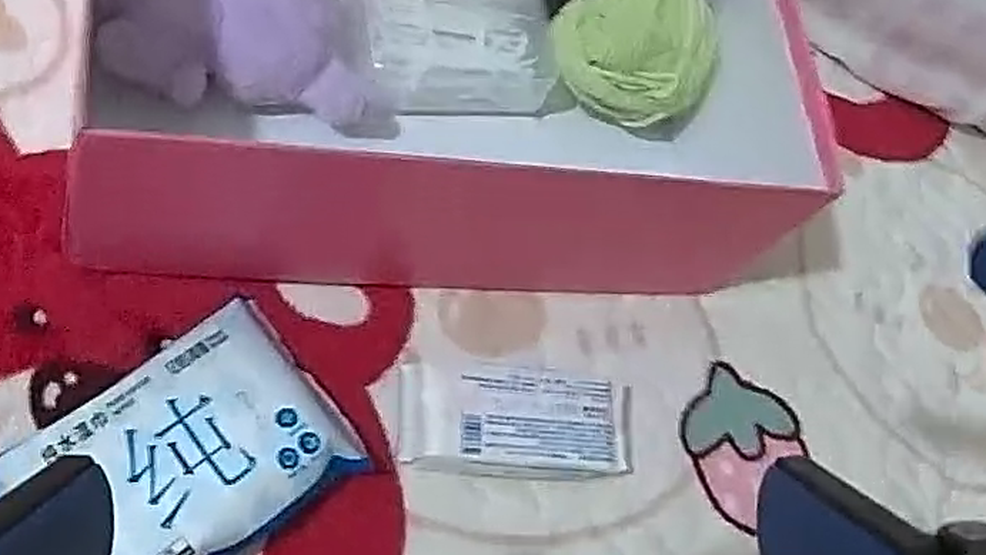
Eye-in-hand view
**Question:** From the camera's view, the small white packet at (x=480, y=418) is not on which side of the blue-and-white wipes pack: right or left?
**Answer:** left

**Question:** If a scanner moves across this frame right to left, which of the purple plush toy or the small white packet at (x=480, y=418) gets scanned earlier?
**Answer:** the small white packet

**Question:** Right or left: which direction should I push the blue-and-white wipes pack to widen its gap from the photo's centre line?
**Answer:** left

